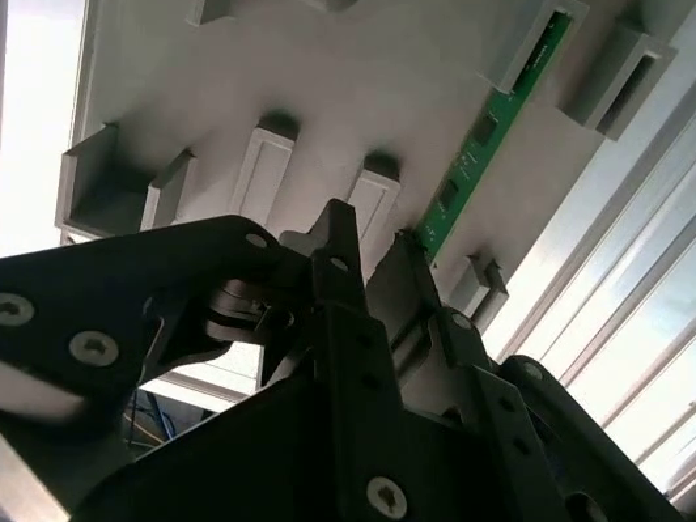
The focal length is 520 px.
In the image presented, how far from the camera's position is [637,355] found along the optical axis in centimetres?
28.5

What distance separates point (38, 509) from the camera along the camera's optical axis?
0.205ft

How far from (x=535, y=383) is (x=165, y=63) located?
0.596 ft

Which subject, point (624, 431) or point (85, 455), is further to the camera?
point (624, 431)

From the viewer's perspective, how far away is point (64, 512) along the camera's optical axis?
59mm

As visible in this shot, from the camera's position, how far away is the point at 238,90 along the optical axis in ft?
0.695

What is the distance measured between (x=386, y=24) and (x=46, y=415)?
0.181 meters

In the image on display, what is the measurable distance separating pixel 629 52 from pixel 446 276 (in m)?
0.118

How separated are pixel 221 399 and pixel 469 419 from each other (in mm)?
244

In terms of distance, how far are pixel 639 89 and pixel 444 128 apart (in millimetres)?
71

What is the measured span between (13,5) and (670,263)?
31.4 cm

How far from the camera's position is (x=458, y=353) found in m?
0.112

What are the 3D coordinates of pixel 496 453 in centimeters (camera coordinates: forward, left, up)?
(8.1, -2.3, -3.0)

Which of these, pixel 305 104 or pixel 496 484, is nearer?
pixel 496 484

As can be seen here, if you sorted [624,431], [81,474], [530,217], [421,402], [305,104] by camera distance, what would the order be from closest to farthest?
[81,474]
[421,402]
[305,104]
[530,217]
[624,431]

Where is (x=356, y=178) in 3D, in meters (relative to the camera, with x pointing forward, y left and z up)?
(0.224, -0.004, 0.035)

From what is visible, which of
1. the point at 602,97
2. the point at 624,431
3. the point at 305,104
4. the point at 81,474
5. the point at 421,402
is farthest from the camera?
the point at 624,431

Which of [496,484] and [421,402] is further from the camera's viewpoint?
[421,402]

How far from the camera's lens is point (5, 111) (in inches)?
8.90

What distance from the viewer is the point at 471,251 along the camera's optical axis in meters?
0.247

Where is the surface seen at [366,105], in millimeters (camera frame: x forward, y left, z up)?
(214, -8, 64)

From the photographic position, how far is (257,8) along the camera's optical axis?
19.7cm

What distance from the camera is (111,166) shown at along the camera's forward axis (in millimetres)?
226
